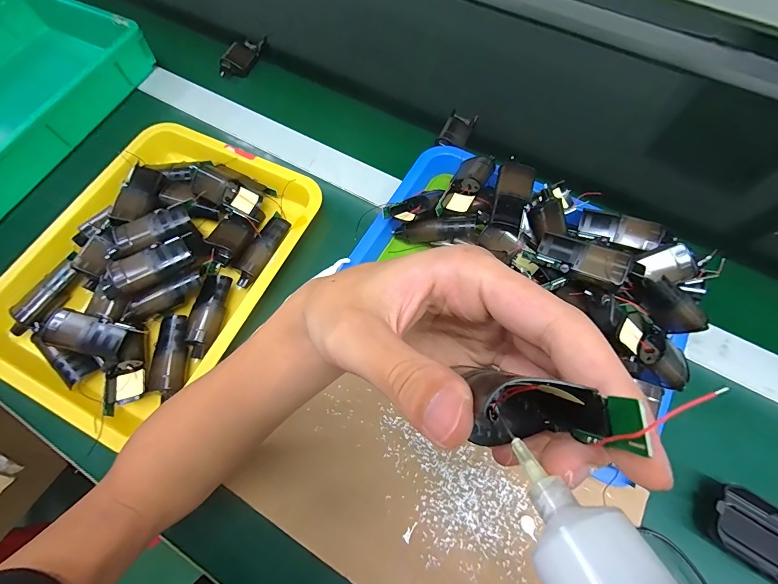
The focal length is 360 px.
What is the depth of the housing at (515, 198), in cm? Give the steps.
Edges: (519, 163), (506, 230)
True size ≈ 7.1 cm
Apparent size = √((519 − 506)² + (230 − 163)²) = 68 px
Distance = focal length × true size ÷ apparent size = 360 × 7.1 ÷ 68 = 37.6 cm
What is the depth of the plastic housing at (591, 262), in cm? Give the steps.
Edges: (538, 247), (629, 270)
True size ≈ 8.7 cm
Apparent size = √((629 − 538)² + (270 − 247)²) = 94 px
Distance = focal length × true size ÷ apparent size = 360 × 8.7 ÷ 94 = 33.3 cm
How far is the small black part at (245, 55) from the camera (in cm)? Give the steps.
Edges: (220, 75), (266, 37)
True size ≈ 9.2 cm
Apparent size = √((266 − 220)² + (75 − 37)²) = 60 px
Distance = focal length × true size ÷ apparent size = 360 × 9.2 ÷ 60 = 55.2 cm
